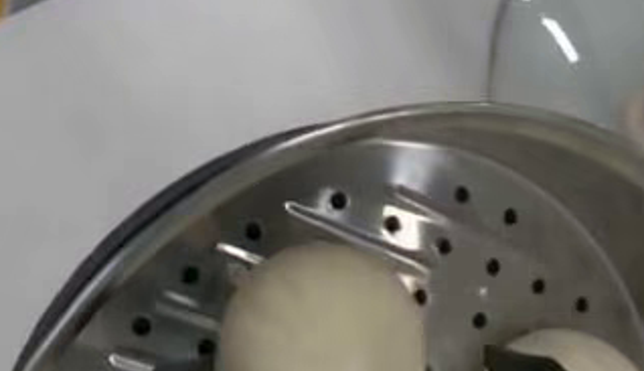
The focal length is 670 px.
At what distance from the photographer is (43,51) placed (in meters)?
0.367

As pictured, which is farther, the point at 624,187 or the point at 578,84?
the point at 578,84

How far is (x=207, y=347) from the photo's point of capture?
24.5cm

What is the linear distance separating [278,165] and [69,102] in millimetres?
230

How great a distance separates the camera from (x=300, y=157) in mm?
185

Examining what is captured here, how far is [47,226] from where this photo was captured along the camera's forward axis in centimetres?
36.4

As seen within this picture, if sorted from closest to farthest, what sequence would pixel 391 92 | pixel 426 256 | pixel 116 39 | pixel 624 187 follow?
pixel 624 187 < pixel 426 256 < pixel 116 39 < pixel 391 92

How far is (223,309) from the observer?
24.3 centimetres

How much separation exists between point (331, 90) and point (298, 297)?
204 millimetres

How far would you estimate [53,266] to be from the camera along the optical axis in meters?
0.365

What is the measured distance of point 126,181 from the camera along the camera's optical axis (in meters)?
0.377

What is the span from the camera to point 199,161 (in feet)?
1.280

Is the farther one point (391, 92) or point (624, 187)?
point (391, 92)

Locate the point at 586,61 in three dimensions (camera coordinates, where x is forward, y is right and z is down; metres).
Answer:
(0.474, 0.187, -0.087)

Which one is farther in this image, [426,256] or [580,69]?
[580,69]

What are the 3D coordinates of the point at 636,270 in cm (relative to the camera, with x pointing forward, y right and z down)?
(28.6, 13.6, 3.7)

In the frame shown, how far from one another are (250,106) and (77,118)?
9.8 centimetres

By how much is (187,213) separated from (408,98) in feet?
0.914

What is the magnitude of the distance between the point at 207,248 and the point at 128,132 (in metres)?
0.161

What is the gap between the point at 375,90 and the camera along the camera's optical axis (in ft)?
1.402

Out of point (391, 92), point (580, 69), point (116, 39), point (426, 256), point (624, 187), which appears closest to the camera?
point (624, 187)

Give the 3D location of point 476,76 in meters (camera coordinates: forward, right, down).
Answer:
(0.450, 0.103, -0.073)

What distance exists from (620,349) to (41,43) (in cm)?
33.3
